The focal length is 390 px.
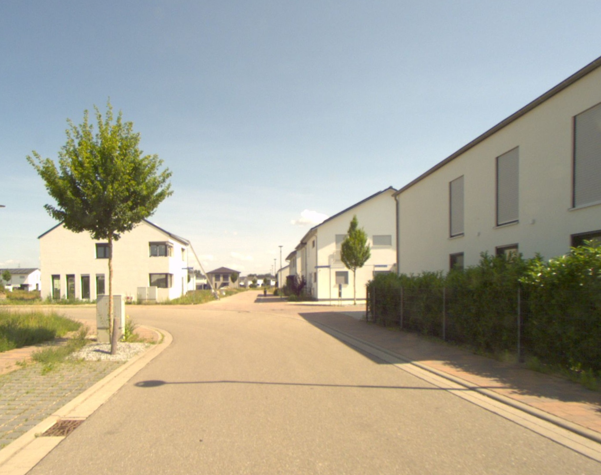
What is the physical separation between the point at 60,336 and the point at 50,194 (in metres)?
5.49

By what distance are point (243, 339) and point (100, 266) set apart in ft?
85.8

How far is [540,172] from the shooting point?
1154 cm

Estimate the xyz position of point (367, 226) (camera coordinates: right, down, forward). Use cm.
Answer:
(511, -73, 3445)

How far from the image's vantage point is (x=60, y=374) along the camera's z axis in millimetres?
6809

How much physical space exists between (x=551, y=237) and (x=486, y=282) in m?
3.22

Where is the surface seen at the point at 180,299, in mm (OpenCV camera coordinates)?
(-11173, 5604, 34630)

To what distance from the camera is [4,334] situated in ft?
32.0

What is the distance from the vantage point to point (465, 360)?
8.45 m

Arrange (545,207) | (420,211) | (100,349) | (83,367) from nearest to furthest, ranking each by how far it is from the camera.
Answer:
(83,367) → (100,349) → (545,207) → (420,211)

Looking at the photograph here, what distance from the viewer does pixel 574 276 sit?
684cm

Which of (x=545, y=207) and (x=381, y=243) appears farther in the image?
(x=381, y=243)

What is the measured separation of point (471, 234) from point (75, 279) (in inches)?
1242

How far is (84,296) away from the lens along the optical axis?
32.6m

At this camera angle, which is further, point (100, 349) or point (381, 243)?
point (381, 243)

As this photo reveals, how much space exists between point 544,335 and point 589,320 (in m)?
0.82

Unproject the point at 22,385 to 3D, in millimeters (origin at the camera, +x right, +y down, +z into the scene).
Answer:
(-4863, 2545, 5889)

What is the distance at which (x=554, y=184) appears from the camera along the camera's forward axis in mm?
11068

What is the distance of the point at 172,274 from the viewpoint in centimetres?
3486

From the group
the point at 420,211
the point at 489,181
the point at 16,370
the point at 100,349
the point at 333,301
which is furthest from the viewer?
the point at 333,301

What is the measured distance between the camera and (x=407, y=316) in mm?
12421

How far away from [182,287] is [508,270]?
1314 inches

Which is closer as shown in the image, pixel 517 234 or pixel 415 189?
pixel 517 234
